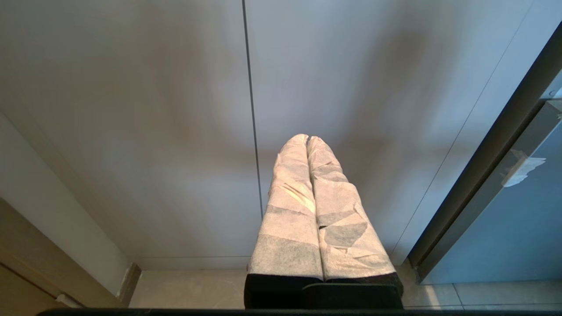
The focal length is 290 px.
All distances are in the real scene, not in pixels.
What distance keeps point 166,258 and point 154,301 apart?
0.506ft

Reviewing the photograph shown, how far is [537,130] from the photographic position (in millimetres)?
547

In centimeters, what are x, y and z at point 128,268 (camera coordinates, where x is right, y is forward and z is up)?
(-53.6, 100.3, -38.0)

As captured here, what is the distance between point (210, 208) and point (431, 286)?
86.3 cm

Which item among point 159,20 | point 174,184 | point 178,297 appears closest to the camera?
point 159,20

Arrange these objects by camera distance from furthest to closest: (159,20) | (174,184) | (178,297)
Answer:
(178,297)
(174,184)
(159,20)

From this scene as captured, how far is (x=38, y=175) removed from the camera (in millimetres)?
616

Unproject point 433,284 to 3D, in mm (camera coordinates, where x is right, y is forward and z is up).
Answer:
(571, 1042, -454)

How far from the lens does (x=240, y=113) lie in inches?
22.58

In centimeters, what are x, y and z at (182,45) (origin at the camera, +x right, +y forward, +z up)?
(-16.0, 47.0, 19.3)

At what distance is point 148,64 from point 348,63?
0.350 meters

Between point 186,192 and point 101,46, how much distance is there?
0.393 m

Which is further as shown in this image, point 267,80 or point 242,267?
point 242,267

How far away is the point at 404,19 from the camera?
1.485ft

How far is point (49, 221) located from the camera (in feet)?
2.115

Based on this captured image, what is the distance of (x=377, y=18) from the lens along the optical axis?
1.477 ft

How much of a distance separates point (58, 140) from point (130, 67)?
0.866ft

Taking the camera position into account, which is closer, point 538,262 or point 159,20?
point 159,20

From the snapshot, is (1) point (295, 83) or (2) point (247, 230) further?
(2) point (247, 230)

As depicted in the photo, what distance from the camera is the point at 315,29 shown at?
46.0cm

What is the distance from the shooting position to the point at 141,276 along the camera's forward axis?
1.061 metres

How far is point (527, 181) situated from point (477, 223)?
172 millimetres

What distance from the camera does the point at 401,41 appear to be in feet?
1.568
